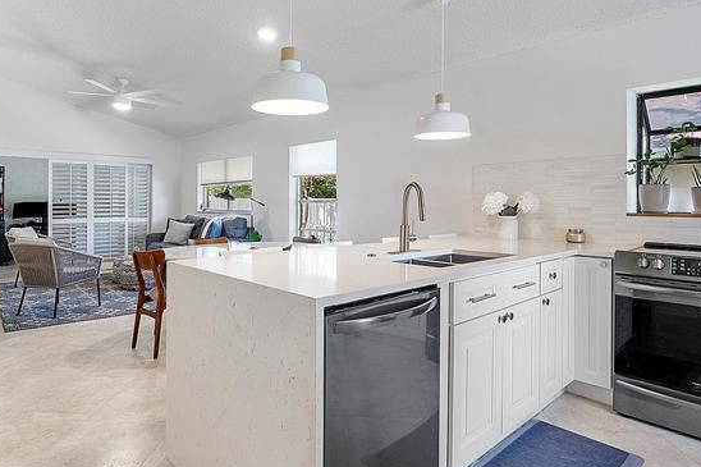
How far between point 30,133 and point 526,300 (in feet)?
24.1

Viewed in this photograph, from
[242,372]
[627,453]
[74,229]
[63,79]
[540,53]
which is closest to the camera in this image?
[242,372]

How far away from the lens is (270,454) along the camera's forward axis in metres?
1.48

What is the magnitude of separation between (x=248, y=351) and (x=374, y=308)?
1.53ft

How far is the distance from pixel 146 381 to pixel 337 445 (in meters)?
2.06

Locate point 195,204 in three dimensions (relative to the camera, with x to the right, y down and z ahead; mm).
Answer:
(-2924, -563, 8050)

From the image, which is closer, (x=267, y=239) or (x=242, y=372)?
(x=242, y=372)

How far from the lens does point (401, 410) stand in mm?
1602

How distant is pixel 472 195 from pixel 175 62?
3342mm

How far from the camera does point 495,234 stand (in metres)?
3.76

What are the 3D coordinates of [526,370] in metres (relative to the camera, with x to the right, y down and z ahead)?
(0.90, 0.70, 2.36)

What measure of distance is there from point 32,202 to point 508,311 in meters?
8.24

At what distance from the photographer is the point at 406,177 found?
14.5 ft

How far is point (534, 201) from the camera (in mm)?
3378

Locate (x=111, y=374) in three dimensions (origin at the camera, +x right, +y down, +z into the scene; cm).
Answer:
(-166, 97, 303)

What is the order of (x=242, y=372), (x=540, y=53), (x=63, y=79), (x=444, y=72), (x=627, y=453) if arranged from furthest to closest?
1. (x=63, y=79)
2. (x=444, y=72)
3. (x=540, y=53)
4. (x=627, y=453)
5. (x=242, y=372)

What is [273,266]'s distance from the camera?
1.89 m

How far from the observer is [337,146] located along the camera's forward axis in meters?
5.15

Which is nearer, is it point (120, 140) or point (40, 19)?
point (40, 19)

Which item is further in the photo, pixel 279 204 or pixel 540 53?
pixel 279 204

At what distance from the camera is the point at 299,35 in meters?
3.54

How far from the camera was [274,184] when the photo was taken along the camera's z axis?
6192 millimetres

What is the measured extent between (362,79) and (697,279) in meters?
3.21
